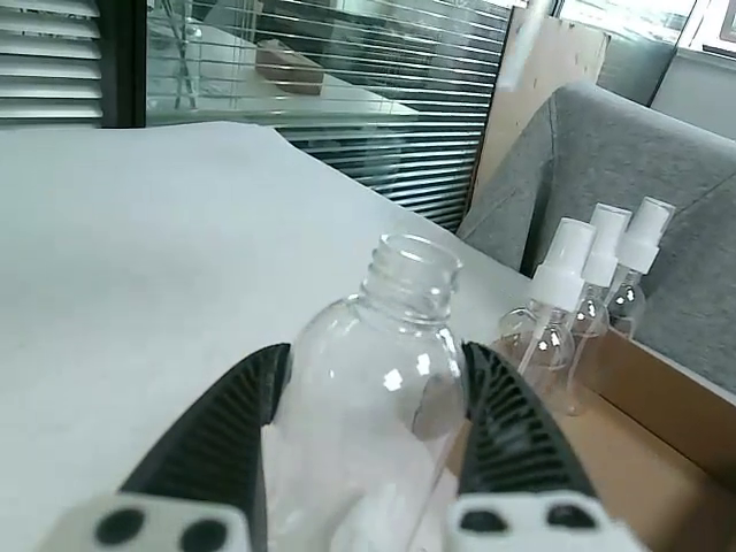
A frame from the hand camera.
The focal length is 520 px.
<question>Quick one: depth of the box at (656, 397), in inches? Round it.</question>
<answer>roughly 14 in</answer>
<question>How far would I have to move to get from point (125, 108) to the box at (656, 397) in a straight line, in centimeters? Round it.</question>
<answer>roughly 62 cm</answer>
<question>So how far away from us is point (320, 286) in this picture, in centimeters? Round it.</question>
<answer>roughly 43 cm</answer>
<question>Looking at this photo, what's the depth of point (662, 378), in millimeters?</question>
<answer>roughly 358 mm</answer>
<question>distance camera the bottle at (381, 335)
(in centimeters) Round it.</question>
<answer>roughly 12 cm</answer>
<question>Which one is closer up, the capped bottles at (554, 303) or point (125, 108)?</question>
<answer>the capped bottles at (554, 303)</answer>
